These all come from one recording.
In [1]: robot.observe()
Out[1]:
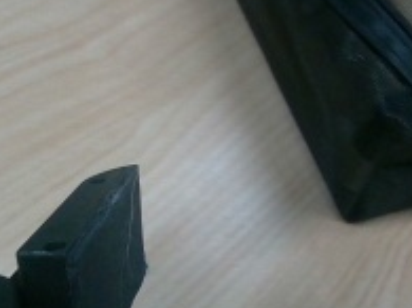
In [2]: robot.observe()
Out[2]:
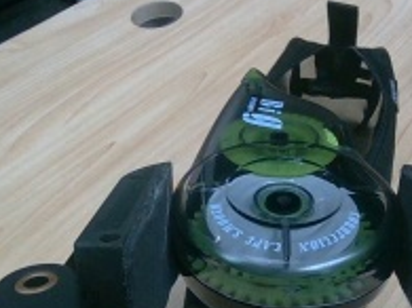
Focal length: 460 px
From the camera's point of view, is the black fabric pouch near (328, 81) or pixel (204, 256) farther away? Of pixel (204, 256) and the black fabric pouch near (328, 81), the one sitting further away is the black fabric pouch near (328, 81).
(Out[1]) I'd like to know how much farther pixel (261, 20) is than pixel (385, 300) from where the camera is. The camera's distance to pixel (261, 20) is greater than its distance to pixel (385, 300) by 6.1 cm.
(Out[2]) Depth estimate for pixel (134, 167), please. The distance from the camera to pixel (134, 167) is 31.4 cm.
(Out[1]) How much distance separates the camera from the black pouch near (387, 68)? From where the picture was taken, the black pouch near (387, 68) is about 12.8 cm away.
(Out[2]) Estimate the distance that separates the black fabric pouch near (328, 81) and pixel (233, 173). Between the black fabric pouch near (328, 81) and pixel (233, 173), the distance is 21.9 cm.
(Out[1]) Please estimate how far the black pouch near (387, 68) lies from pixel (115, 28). Taking depth into account, the black pouch near (387, 68) and pixel (115, 28) are 16.1 cm apart.
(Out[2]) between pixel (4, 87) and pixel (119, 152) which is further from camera Of pixel (4, 87) and pixel (119, 152), the one sitting further away is pixel (4, 87).
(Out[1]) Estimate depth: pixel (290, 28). Looking through the camera, pixel (290, 28) is about 17.9 cm away.
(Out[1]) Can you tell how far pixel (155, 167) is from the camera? In camera coordinates, pixel (155, 167) has a depth of 19.3 cm.
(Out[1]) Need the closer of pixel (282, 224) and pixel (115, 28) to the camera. Weighing pixel (282, 224) against pixel (115, 28) for camera distance, the nearer is pixel (282, 224).
